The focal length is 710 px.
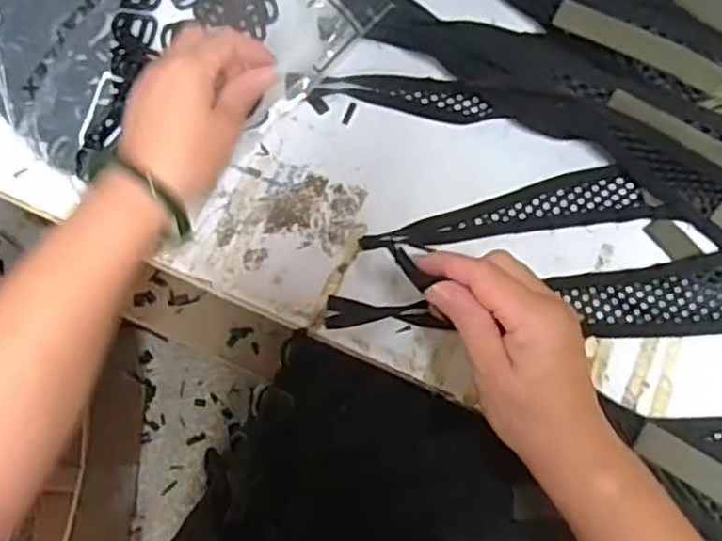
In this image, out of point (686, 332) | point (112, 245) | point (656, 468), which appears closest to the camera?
point (112, 245)

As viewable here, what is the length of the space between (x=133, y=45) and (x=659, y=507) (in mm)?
469

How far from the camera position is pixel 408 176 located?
1.717 ft

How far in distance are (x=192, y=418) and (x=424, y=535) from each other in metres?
0.79

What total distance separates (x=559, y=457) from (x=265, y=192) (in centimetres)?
27.1

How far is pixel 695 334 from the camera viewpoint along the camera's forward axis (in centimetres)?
50.0

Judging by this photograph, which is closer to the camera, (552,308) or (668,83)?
(552,308)

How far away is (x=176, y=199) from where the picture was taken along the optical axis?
0.38 meters

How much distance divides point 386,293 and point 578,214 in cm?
15.1

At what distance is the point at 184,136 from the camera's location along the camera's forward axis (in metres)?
0.38

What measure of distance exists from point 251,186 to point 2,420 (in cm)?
25.1

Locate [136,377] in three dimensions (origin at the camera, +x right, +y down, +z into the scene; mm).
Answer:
(-379, 178, 1165)

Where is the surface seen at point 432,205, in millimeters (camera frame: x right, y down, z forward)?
(51, -48, 519)

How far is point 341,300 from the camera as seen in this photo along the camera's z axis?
1.614ft

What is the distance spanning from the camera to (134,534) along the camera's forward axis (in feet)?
3.65

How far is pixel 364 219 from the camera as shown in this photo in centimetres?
51.2

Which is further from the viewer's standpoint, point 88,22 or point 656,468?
point 88,22

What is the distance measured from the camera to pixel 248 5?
552mm

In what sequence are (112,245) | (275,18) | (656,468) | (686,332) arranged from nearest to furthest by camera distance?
1. (112,245)
2. (656,468)
3. (686,332)
4. (275,18)

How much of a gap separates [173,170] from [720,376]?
381 millimetres

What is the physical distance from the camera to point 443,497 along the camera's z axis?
1.573 ft

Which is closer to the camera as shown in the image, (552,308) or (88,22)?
(552,308)

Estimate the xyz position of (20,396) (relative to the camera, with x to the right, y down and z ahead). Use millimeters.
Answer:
(-161, 59, 325)
